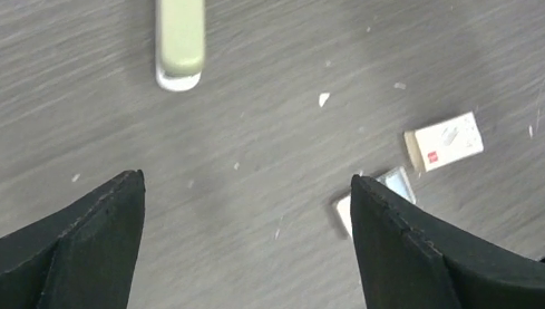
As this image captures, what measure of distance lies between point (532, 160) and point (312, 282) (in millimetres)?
214

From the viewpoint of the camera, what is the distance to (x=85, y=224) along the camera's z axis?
99 mm

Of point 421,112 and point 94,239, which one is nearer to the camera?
point 94,239

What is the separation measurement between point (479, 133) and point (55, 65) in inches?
12.85

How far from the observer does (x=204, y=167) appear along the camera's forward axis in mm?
336

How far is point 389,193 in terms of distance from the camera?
0.127m

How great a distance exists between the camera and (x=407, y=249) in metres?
0.096

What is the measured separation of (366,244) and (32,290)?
0.084 metres

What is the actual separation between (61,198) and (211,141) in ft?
0.346

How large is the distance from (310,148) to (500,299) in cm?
29.6

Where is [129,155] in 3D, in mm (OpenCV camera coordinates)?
(-97, 1, 323)

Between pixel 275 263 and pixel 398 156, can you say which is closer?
pixel 275 263

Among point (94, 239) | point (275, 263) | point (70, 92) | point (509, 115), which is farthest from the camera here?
point (509, 115)

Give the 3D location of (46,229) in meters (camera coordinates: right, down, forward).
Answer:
(-0.046, 0.015, 0.096)

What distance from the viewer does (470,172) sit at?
1.284 feet

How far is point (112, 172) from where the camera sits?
31.9 cm

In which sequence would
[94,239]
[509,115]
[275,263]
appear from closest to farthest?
[94,239], [275,263], [509,115]

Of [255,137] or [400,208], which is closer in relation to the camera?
[400,208]

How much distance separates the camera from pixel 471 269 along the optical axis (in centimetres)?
7.7

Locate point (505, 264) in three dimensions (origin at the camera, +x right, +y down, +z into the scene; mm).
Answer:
(38, 18, 80)

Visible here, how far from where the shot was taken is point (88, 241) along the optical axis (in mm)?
99

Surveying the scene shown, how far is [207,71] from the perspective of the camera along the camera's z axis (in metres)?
0.340

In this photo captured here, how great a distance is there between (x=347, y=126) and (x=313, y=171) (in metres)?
0.043
